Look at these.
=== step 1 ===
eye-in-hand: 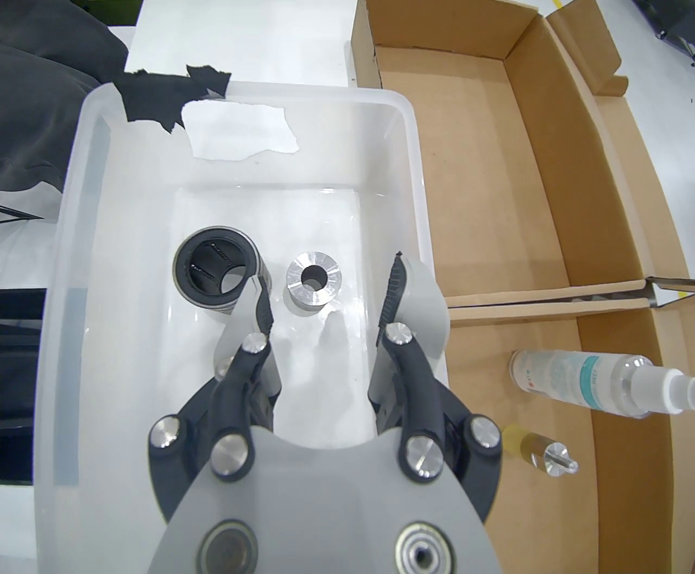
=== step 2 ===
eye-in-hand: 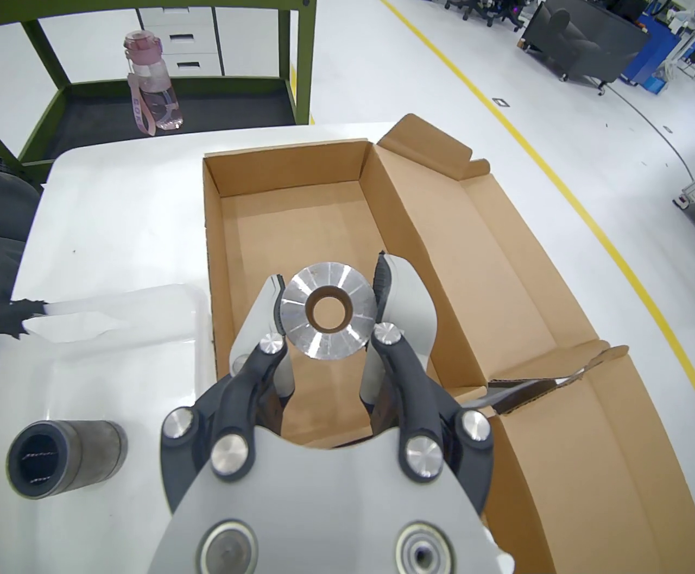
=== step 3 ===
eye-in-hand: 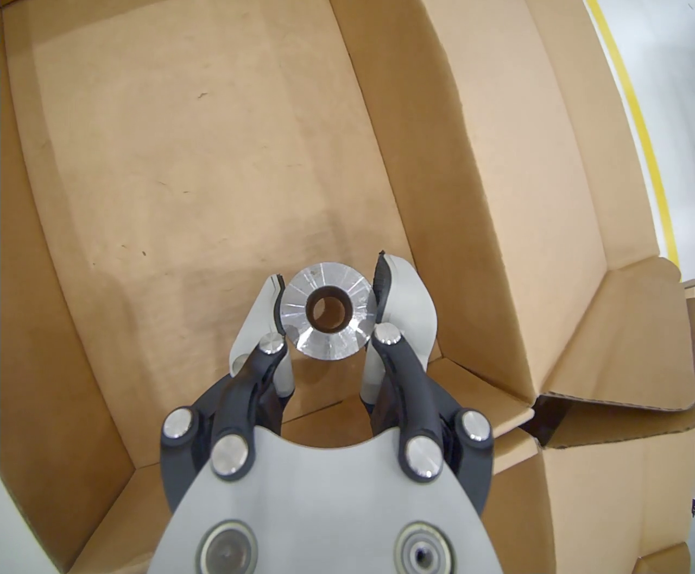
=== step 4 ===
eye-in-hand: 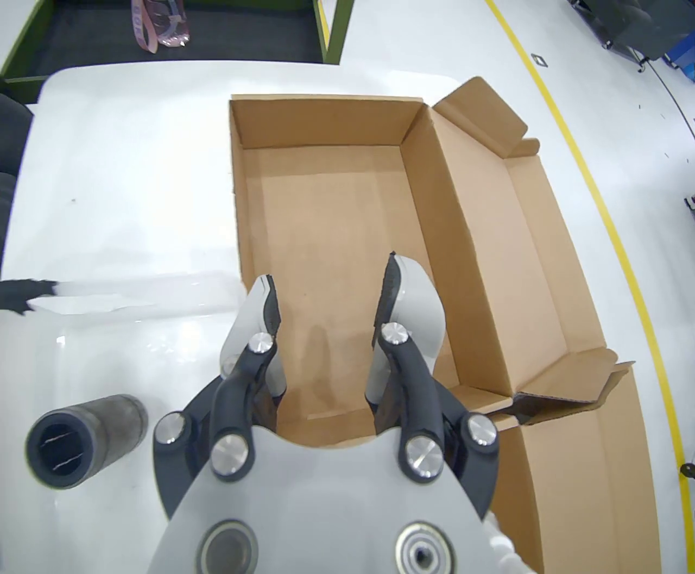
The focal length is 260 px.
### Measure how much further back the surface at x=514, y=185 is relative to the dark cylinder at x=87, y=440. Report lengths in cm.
Close to 23.9 centimetres.

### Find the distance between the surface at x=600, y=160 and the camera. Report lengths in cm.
145.3 centimetres, roughly.

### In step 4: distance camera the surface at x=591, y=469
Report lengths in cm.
I'd say 26.4 centimetres.

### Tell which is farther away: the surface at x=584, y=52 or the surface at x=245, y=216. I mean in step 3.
That would be the surface at x=584, y=52.

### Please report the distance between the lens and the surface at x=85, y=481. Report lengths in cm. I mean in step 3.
The surface at x=85, y=481 sits about 11.0 centimetres away.

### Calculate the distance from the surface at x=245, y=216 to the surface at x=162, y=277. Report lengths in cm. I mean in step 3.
Best guess: 5.9 centimetres.

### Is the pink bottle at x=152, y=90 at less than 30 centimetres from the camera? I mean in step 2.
No

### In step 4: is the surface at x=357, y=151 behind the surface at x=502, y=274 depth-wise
Yes

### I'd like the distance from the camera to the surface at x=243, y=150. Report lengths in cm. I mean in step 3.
Depth: 15.1 centimetres.

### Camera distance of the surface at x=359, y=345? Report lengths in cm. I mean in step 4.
The surface at x=359, y=345 sits about 27.1 centimetres away.

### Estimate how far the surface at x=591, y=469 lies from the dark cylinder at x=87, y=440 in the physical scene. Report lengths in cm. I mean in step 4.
Around 48.3 centimetres.

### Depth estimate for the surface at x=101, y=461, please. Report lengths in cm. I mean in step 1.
I'd estimate 14.1 centimetres.

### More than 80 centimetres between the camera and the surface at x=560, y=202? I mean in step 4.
Yes

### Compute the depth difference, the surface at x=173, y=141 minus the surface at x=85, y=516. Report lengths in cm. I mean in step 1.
It's 6.4 centimetres deeper.

